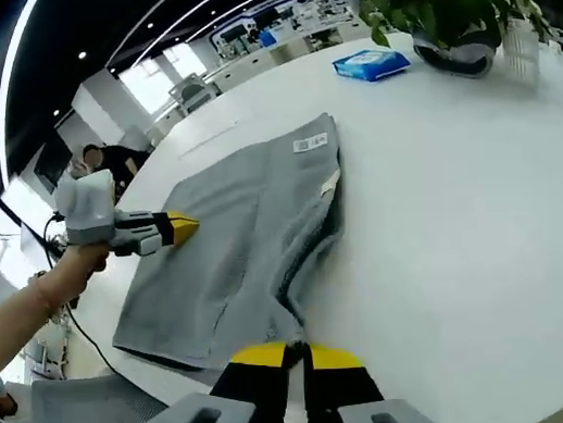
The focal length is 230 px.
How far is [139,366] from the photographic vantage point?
0.662 feet

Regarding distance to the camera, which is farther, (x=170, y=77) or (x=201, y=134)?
(x=170, y=77)

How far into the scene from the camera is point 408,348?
110 mm

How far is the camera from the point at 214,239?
0.257 metres

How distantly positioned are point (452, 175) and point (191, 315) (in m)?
0.290

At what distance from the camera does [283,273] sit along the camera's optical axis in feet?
0.578

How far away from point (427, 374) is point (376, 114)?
0.318 metres

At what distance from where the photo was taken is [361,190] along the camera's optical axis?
21.5cm

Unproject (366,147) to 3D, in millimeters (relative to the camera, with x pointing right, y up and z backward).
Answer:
(101, 79, -254)

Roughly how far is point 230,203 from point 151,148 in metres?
2.246

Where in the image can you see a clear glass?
(520, 49)

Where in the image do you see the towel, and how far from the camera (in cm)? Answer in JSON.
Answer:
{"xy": [240, 239], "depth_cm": 23.2}

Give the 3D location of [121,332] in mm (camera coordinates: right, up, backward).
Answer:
(-245, -172, -246)

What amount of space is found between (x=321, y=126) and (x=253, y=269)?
8.75 inches

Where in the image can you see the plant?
[458, 16]

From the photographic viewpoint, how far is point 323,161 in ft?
0.847

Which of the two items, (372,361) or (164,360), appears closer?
(372,361)

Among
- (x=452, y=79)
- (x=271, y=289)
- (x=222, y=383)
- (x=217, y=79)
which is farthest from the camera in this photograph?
(x=217, y=79)

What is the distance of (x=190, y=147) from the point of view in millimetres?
643

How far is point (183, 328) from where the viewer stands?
195 millimetres
